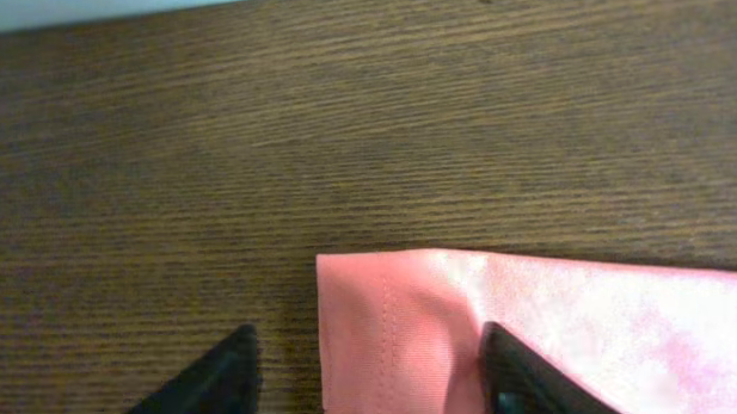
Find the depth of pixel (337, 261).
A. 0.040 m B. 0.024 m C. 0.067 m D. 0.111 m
D

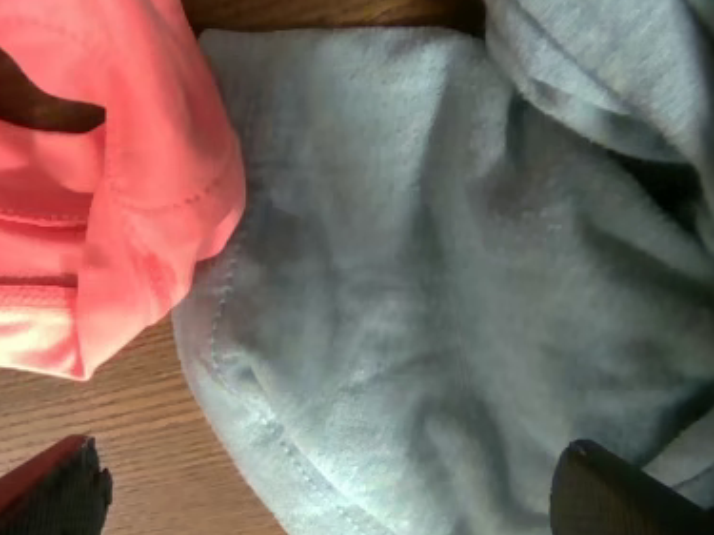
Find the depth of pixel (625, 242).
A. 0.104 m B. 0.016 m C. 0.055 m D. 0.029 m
A

